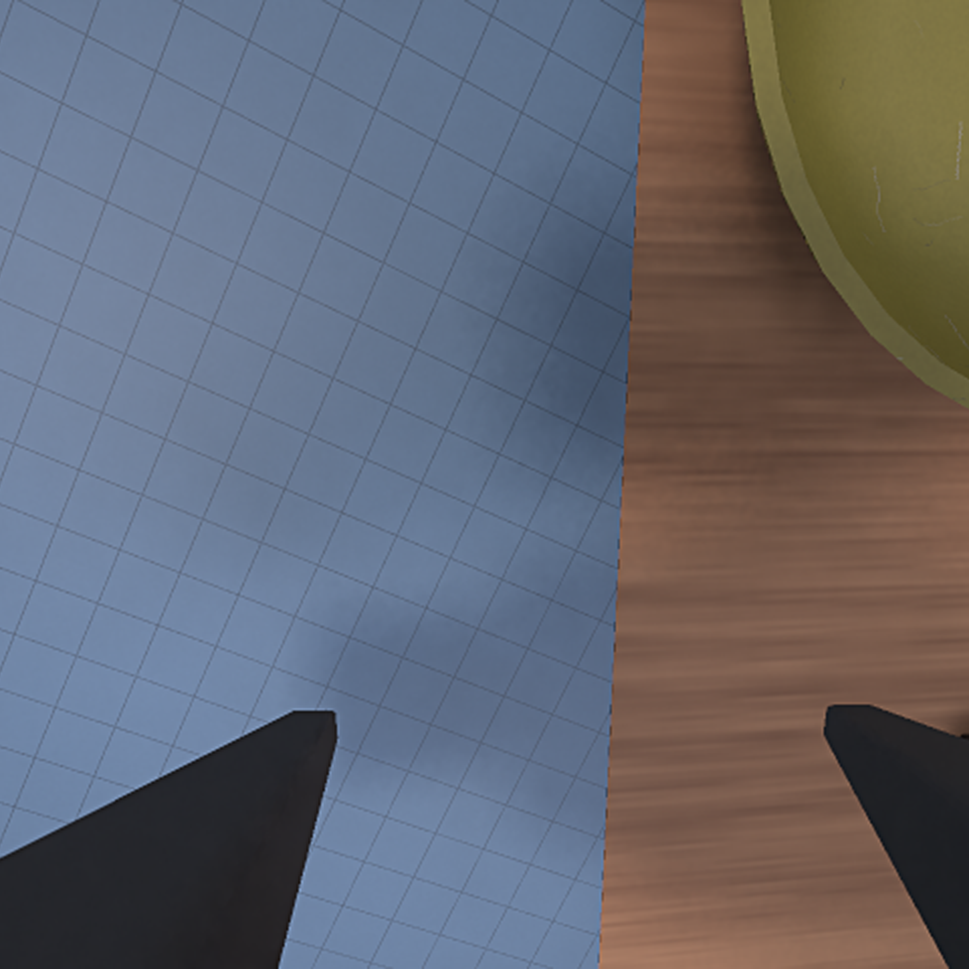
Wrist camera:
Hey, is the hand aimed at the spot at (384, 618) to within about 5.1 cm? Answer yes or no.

Yes

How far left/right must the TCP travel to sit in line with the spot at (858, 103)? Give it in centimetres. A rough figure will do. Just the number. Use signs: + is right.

4

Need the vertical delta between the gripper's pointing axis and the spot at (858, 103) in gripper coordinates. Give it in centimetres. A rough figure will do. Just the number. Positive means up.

8

